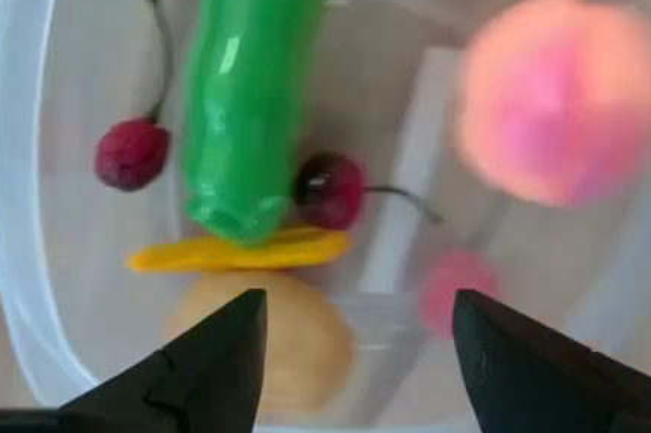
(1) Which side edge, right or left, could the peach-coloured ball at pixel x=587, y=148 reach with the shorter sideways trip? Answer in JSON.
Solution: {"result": "right"}
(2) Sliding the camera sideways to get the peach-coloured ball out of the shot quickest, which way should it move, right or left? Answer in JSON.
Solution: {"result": "left"}
